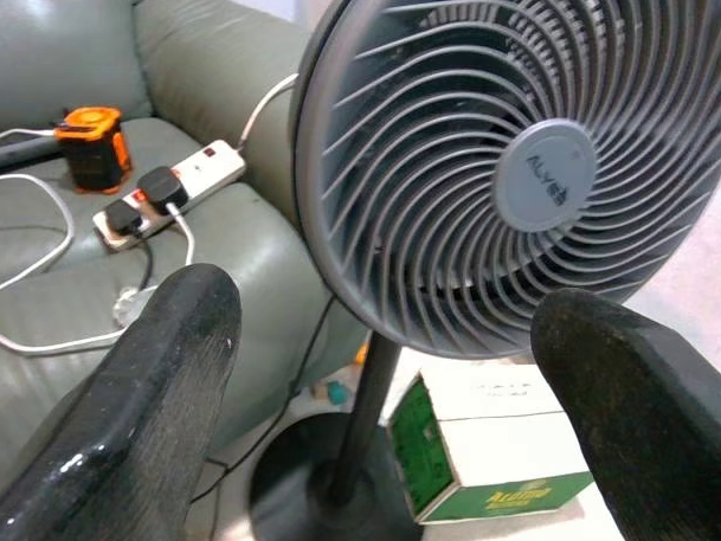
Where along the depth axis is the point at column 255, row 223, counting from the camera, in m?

~0.572m.

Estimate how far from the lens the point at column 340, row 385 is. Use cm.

~92.2cm.

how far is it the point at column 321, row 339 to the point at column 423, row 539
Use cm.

~41.9cm.

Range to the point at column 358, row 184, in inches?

~9.0in.

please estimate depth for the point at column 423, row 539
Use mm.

~766mm.

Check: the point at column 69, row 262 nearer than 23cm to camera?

Nope.

